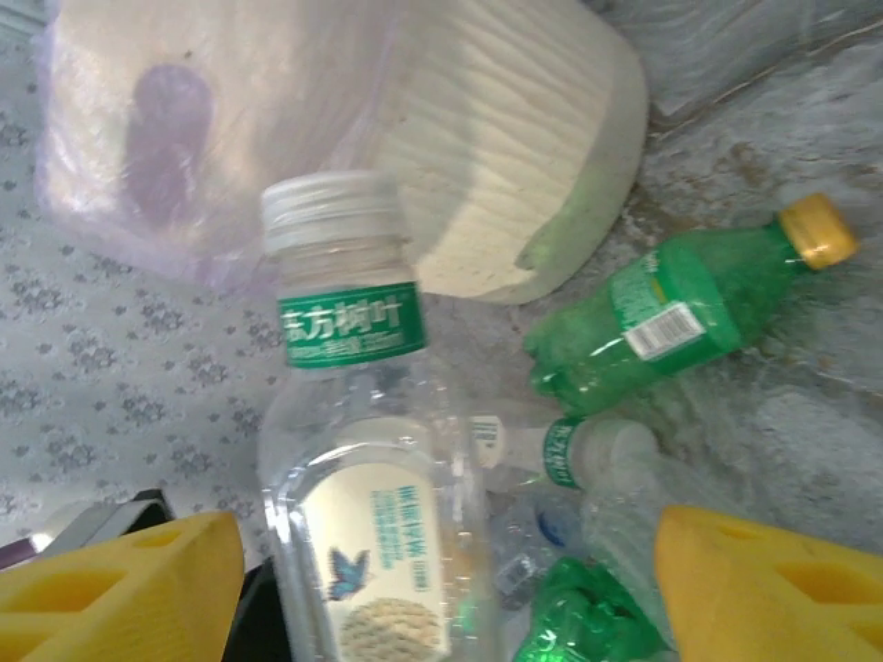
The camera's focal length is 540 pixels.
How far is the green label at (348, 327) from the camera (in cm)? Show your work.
Real size ≈ 3.6 cm
Edge pixels: (286, 336), (421, 317)
Size in pixels = √((421 − 286)² + (336 − 317)²) = 136 px
Depth = focal length × real size ÷ size in pixels = 540 × 3.6 ÷ 136 = 14.3 cm
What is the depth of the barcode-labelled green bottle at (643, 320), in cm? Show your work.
Real size ≈ 15.5 cm
Edge pixels: (532, 371), (847, 228)
Size in pixels = √((847 − 532)² + (371 − 228)²) = 346 px
Depth = focal length × real size ÷ size in pixels = 540 × 15.5 ÷ 346 = 24.2 cm
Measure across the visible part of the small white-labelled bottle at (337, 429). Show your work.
Real size ≈ 5.4 cm
Edge pixels: (260, 443), (461, 408)
Size in pixels = √((461 − 260)² + (443 − 408)²) = 204 px
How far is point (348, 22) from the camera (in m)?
0.215
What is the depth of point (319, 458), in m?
0.130
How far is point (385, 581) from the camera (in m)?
0.132
